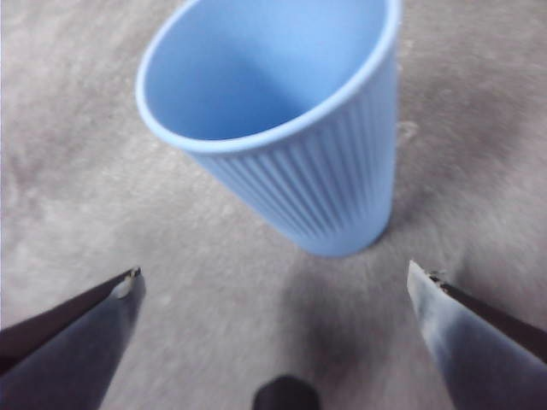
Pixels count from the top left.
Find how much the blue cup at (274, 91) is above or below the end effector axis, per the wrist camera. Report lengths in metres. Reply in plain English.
In the tool frame, the blue cup at (274, 91)'s up/down displacement from the approach line is 0.057 m up.
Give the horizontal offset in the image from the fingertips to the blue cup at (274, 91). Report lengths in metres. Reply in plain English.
The lateral shift required before the jaws line up with the blue cup at (274, 91) is 0.002 m to the left.
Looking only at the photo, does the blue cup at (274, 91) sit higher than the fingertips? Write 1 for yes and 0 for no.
1.
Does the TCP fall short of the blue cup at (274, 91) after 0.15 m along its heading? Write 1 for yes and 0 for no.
0
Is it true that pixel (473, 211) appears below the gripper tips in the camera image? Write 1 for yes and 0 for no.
0.
